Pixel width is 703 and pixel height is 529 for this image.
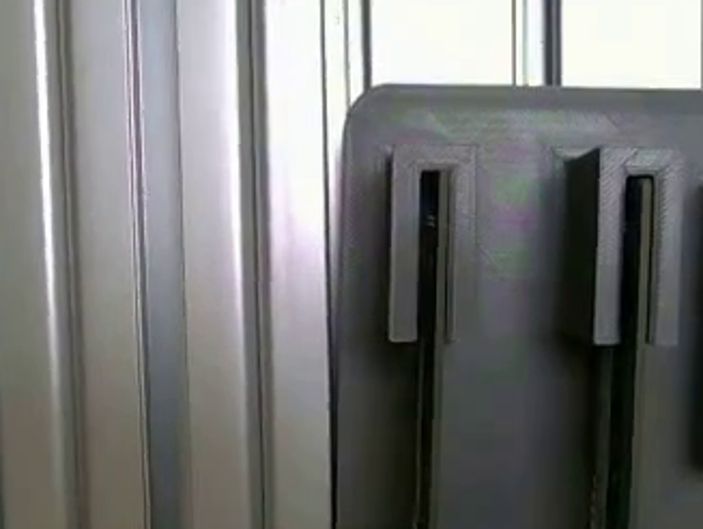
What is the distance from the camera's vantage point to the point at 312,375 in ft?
0.580

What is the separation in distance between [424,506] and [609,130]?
0.275 ft

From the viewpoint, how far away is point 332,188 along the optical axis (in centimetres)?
17.9

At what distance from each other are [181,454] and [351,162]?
0.235 ft

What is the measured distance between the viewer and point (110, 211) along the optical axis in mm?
181

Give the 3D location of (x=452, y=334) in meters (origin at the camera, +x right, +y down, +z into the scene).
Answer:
(0.019, 0.013, 0.156)

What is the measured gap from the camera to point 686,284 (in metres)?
0.168

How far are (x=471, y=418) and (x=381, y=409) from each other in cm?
1.8

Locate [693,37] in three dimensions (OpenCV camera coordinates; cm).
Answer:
(7.1, -4.7, 17.9)

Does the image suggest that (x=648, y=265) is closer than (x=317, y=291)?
Yes

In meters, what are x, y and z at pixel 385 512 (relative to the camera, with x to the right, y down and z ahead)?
(0.007, 0.051, 0.171)

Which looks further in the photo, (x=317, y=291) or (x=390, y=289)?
(x=317, y=291)

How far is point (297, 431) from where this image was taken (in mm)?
177

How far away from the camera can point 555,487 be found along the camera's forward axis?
0.554 ft

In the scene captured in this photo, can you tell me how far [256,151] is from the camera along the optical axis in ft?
0.593

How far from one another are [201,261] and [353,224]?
0.034m

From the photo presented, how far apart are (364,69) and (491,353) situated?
6.5cm

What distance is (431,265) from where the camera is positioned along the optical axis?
0.156 meters

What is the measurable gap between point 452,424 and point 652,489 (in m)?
0.043

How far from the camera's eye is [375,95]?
0.173 m

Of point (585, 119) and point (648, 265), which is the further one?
point (585, 119)
